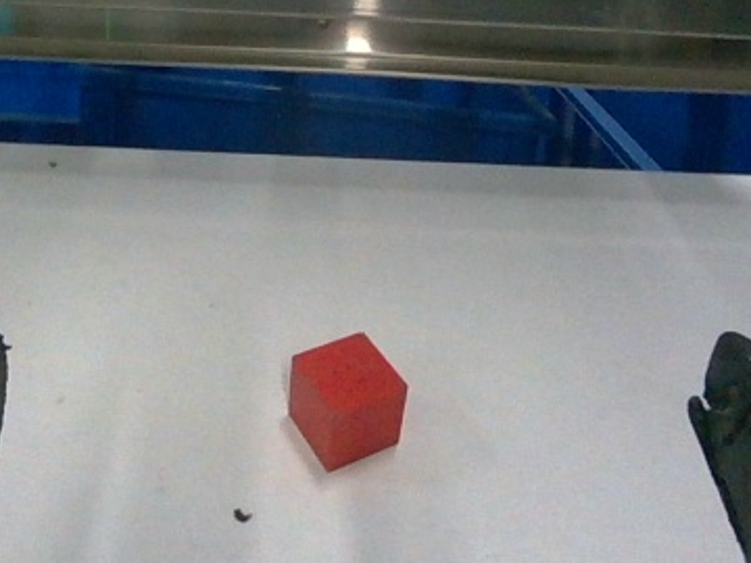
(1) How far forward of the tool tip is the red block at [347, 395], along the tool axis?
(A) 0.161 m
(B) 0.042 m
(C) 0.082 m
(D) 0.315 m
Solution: (A)
